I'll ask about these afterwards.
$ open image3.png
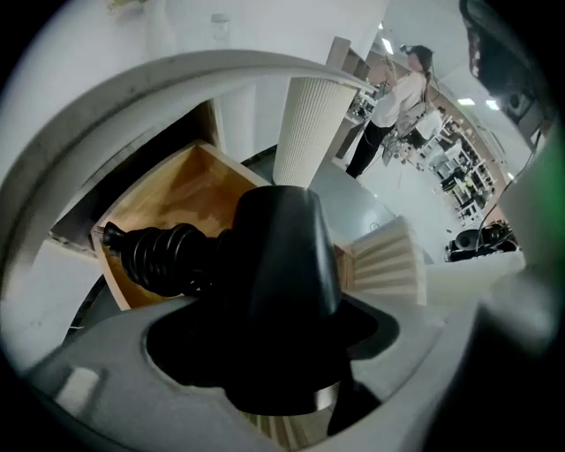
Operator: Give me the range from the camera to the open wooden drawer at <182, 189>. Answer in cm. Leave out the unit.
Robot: 20.2
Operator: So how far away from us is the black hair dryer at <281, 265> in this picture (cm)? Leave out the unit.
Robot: 8.7
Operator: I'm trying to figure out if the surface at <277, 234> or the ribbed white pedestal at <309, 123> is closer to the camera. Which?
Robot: surface at <277, 234>
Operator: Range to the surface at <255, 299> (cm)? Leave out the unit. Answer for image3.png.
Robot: 8.0
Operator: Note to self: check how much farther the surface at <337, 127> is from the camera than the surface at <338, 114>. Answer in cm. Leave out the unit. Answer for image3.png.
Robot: 7.5
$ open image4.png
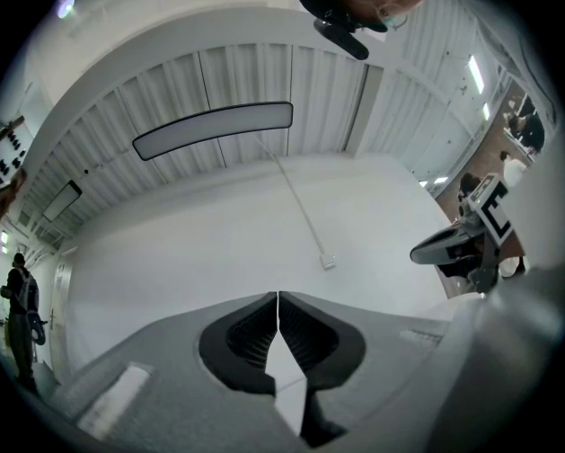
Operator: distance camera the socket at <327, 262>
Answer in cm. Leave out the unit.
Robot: 82.7
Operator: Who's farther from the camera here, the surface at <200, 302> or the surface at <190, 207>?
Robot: surface at <190, 207>
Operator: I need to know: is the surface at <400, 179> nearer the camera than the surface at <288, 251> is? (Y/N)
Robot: N
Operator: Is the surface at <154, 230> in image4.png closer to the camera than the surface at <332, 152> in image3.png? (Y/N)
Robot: Y
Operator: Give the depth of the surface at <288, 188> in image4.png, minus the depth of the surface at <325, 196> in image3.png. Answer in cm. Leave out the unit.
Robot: 22.4
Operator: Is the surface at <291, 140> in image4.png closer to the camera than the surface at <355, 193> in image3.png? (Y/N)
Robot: N
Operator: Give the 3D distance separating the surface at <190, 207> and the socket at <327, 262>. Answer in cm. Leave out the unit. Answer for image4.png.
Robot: 121.5
